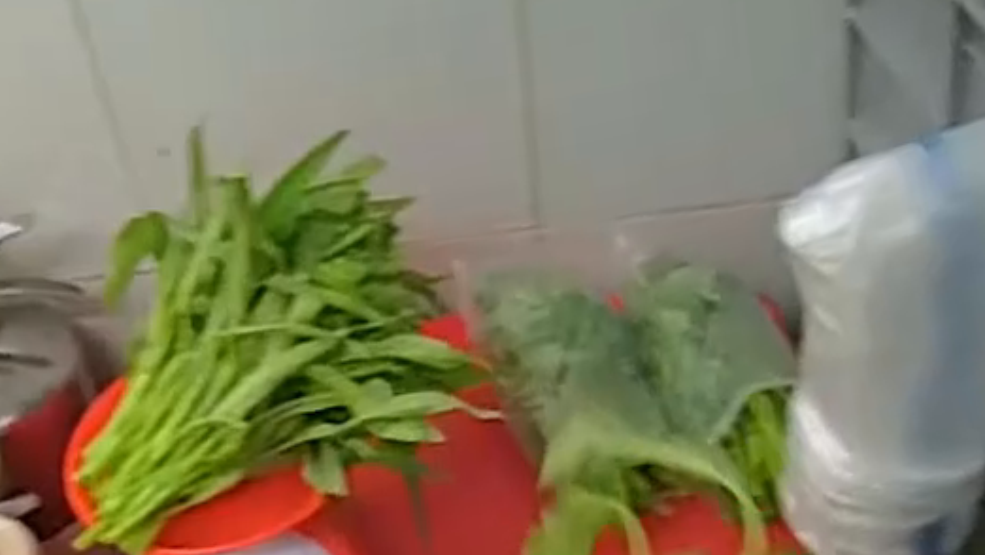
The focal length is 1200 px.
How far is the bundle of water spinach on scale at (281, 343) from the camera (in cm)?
65.4
